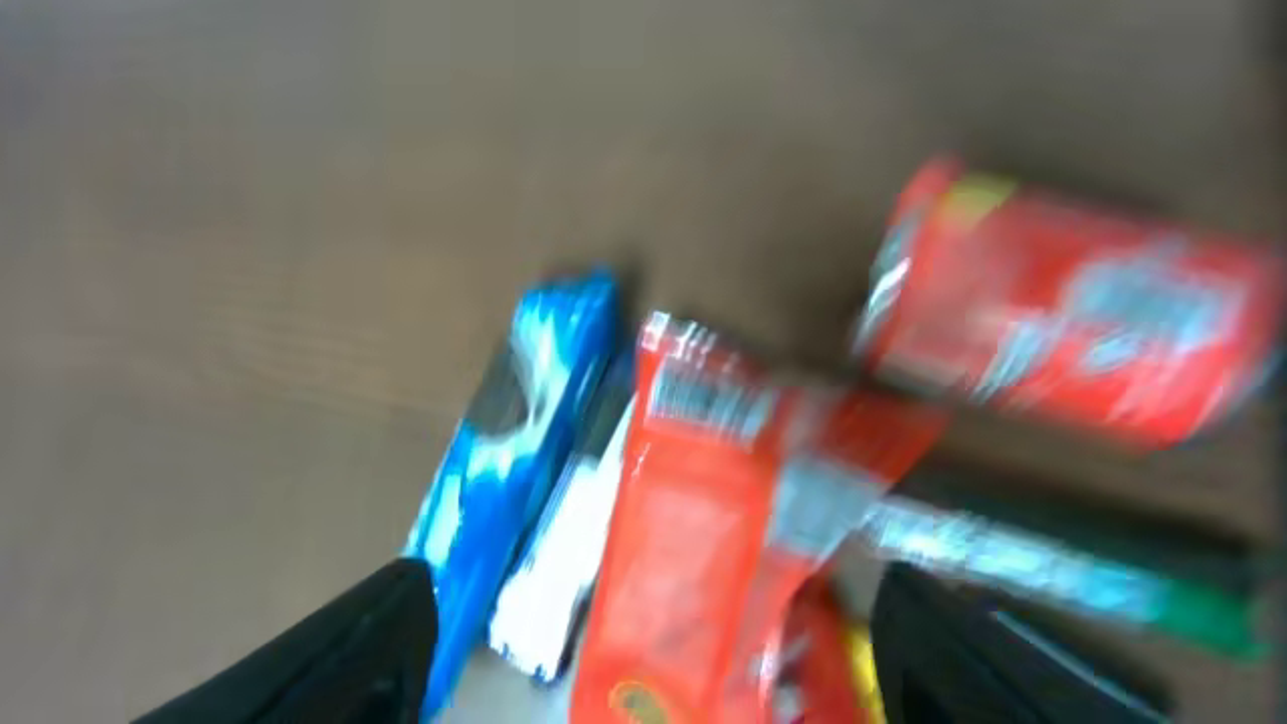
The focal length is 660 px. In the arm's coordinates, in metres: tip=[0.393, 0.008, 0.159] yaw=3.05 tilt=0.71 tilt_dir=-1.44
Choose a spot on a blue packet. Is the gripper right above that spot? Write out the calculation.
Blue packet: at (511, 443)
Where the gripper would land: (714, 551)
Error right in the picture ≈ -0.075 m
Error up in the picture ≈ 0.037 m
Picture right, in the arm's axes = (cos(yaw), sin(yaw)) = (cos(3.05), sin(3.05)) = (-0.996, 0.091)
Picture up, in the arm's axes = (-sin(yaw), cos(yaw)) = (-0.091, -0.996)
Move = error right × picture right + error up × picture up = -0.075 × (-0.996, 0.091) + 0.037 × (-0.091, -0.996) = (0.071, -0.044) m
Goal = tip + move = (0.393, 0.008) + (0.071, -0.044) = (0.464, -0.036) m
Distance to move = √(0.071² + (-0.044)²) = 0.084 m
Lined up (within 0.02 m)? 0.084 ≥ 0.02, so no
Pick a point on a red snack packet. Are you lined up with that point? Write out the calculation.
Red snack packet: at (745, 501)
Where the gripper would land: (714, 551)
Error right in the picture ≈ 0.010 m
Error up in the picture ≈ 0.016 m
Picture right, in the arm's axes = (cos(yaw), sin(yaw)) = (cos(3.05), sin(3.05)) = (-0.996, 0.091)
Picture up, in the arm's axes = (-sin(yaw), cos(yaw)) = (-0.091, -0.996)
Move = error right × picture right + error up × picture up = 0.010 × (-0.996, 0.091) + 0.016 × (-0.091, -0.996) = (-0.011, -0.015) m
Goal = tip + move = (0.393, 0.008) + (-0.011, -0.015) = (0.382, -0.007) m
Distance to move = √((-0.011)² + (-0.015)²) = 0.019 m
Lined up (within 0.02 m)? 0.019 < 0.02, so yes
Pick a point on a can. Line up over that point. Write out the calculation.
Can: at (1074, 312)
Where the gripper would land: (714, 551)
Error right in the picture ≈ 0.107 m
Error up in the picture ≈ 0.069 m
Picture right, in the arm's axes = (cos(yaw), sin(yaw)) = (cos(3.05), sin(3.05)) = (-0.996, 0.091)
Picture up, in the arm's axes = (-sin(yaw), cos(yaw)) = (-0.091, -0.996)
Move = error right × picture right + error up × picture up = 0.107 × (-0.996, 0.091) + 0.069 × (-0.091, -0.996) = (-0.113, -0.059) m
Goal = tip + move = (0.393, 0.008) + (-0.113, -0.059) = (0.280, -0.051) m
Distance to move = √((-0.113)² + (-0.059)²) = 0.127 m
Lined up already (within 0.02 m)? 0.127 ≥ 0.02, so no
